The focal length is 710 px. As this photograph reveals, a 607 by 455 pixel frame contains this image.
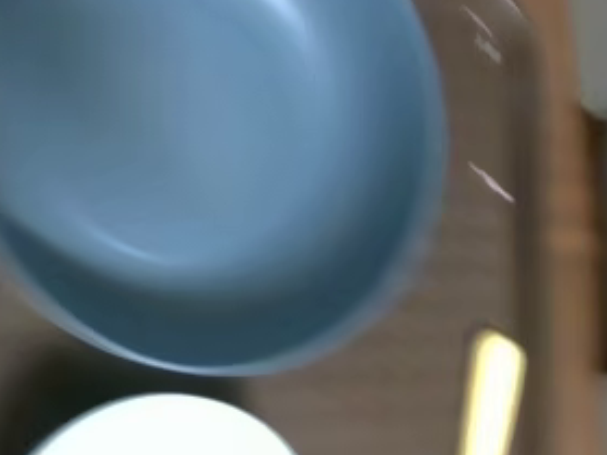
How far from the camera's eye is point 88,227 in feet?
0.900

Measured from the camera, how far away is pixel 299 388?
1.050 ft

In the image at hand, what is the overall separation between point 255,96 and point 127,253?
9.5 centimetres

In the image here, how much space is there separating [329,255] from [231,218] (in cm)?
4.5

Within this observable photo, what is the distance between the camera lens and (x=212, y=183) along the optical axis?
307 millimetres

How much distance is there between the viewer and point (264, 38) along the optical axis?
0.329 m

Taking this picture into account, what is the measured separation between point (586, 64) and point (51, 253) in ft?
1.057

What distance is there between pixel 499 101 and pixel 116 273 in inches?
9.22

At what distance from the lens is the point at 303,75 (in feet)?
1.102

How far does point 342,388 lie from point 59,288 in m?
0.148

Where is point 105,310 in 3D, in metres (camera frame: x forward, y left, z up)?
(0.253, 0.073, -0.031)

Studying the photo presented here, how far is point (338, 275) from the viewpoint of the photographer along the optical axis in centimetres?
30.0

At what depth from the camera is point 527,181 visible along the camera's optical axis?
410mm

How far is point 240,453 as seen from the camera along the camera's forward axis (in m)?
0.262

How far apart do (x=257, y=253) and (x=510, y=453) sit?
6.95 inches

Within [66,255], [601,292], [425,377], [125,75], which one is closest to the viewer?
[66,255]

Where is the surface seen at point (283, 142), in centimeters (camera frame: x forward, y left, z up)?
(32.9, 1.0, 3.9)

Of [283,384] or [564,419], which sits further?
[564,419]

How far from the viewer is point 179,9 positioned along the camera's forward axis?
1.009 feet

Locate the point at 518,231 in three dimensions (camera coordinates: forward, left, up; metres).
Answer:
(0.403, -0.111, -0.003)

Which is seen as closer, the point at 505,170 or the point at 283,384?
the point at 283,384

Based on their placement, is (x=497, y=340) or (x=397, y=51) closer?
(x=397, y=51)

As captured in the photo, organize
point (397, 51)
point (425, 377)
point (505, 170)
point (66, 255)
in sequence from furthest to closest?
point (505, 170) > point (425, 377) > point (397, 51) > point (66, 255)
